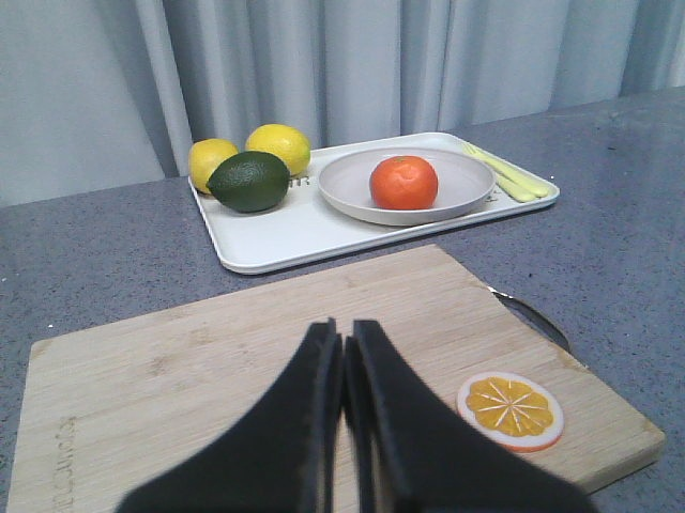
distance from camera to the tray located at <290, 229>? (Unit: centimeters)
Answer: 54
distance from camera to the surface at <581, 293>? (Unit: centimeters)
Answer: 43
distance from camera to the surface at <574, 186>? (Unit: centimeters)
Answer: 62
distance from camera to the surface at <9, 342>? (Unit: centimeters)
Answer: 40
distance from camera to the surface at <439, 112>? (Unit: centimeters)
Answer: 84
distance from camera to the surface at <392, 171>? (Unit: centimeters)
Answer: 52
